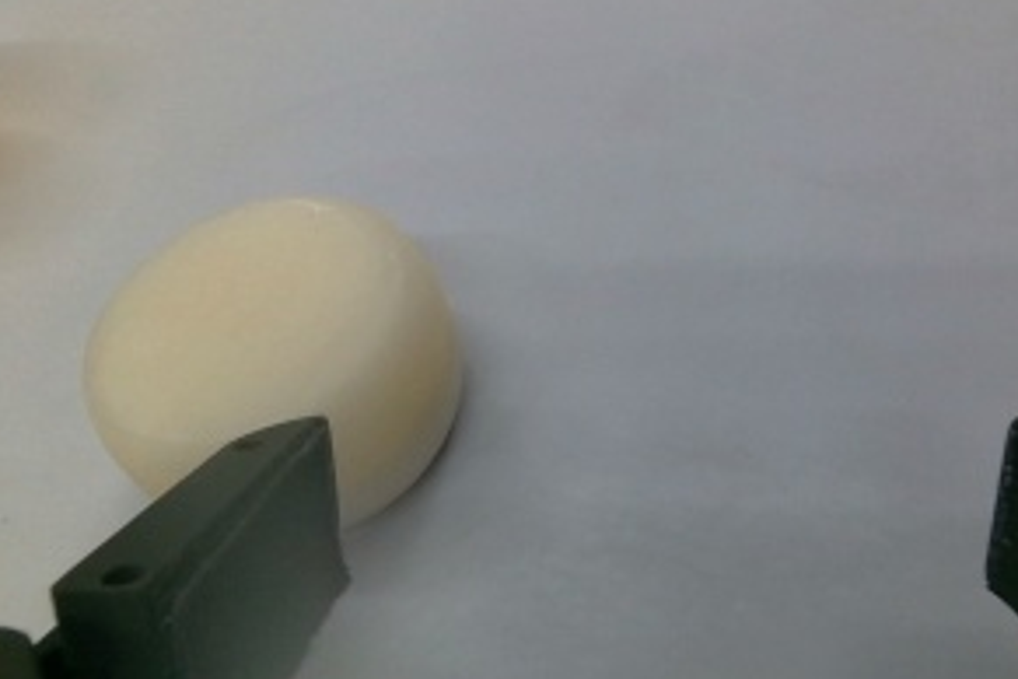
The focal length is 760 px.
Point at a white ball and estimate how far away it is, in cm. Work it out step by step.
Position in the image: (278, 323)
Edges: (99, 324), (458, 381)
Apparent size = √((458 - 99)² + (381 - 324)²) = 363 px
Real size ≈ 6.7 cm
Distance from the camera = focal length · real size / apparent size = 760 · 6.7 / 363 = 14.0 cm
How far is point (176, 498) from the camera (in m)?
0.075
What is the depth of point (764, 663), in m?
0.129
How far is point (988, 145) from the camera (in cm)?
18.4
